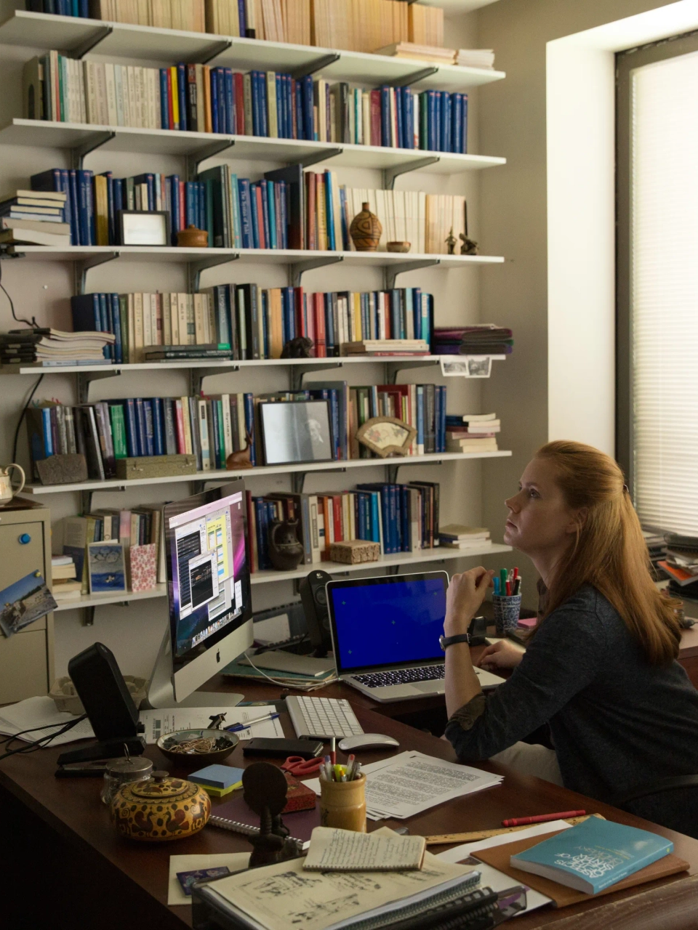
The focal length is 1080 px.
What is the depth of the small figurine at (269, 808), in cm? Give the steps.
Edge pixels: (266, 762), (274, 863)
Real span across the view ≈ 15.4 cm
Span in the image = sqrt((274 - 266)^2 + (863 - 762)^2) = 101 px
Depth = focal length * real span / span in the image = 1080 * 15.4 / 101 = 164.7 cm
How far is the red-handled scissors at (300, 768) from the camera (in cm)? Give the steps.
Edge pixels: (281, 765), (321, 766)
Real span across the view ≈ 7.3 cm
Span in the image = sqrt((321 - 281)^2 + (766 - 765)^2) = 40 px
Depth = focal length * real span / span in the image = 1080 * 7.3 / 40 = 197.1 cm
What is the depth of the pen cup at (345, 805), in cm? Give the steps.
Edge pixels: (362, 772), (362, 832)
Real span across the view ≈ 8.9 cm
Span in the image = 832 - 772 = 60 px
Depth = focal length * real span / span in the image = 1080 * 8.9 / 60 = 160.2 cm
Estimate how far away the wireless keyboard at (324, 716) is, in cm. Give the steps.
Edge pixels: (285, 699), (363, 732)
Real span across the view ≈ 18.1 cm
Span in the image = sqrt((363 - 285)^2 + (732 - 699)^2) = 85 px
Depth = focal length * real span / span in the image = 1080 * 18.1 / 85 = 230.0 cm
